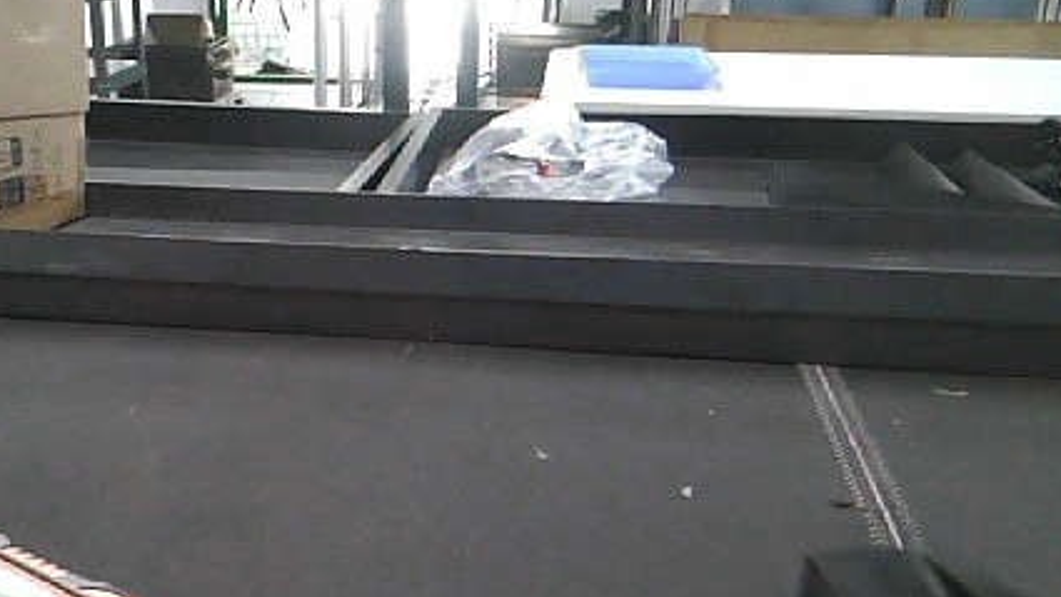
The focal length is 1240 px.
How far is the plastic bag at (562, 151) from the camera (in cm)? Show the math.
Actual size ≈ 27.4 cm
Edge pixels: (459, 147), (664, 155)
Size in the image = √((664 − 459)² + (155 − 147)²) = 205 px
Depth = focal length × actual size / size in the image = 1240 × 27.4 / 205 = 165.7 cm
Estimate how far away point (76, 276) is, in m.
1.007
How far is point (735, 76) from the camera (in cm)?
226.1
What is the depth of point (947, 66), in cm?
230.5
